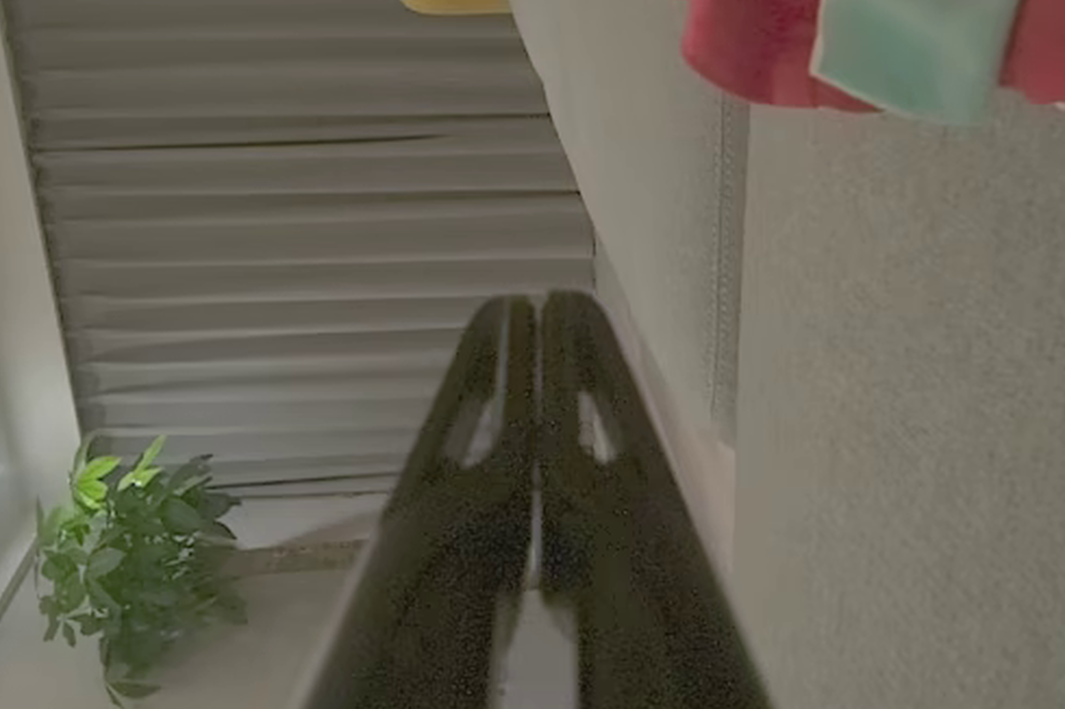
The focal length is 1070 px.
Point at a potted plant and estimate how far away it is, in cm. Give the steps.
Pixel: (135, 540)
Edges: (39, 582), (226, 567)
Size in pixels = √((226 - 39)² + (582 - 567)²) = 188 px
Physical size ≈ 59.4 cm
Depth = focal length · physical size / size in pixels = 1070 · 59.4 / 188 = 338.1 cm
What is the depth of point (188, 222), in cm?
404.0
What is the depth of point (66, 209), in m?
4.003
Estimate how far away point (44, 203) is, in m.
3.991
